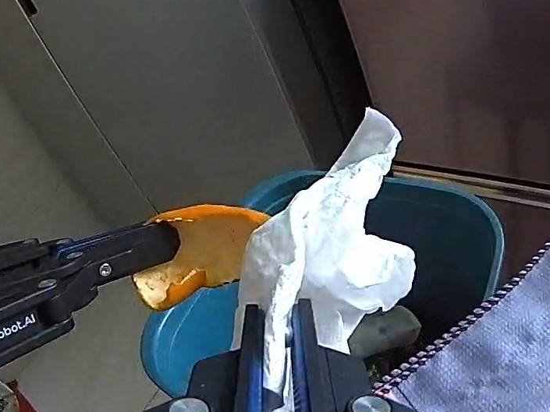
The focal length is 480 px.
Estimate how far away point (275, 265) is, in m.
0.132
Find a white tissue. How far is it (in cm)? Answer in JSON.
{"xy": [314, 251], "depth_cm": 13.4}
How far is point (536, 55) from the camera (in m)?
0.429
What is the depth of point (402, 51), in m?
0.535
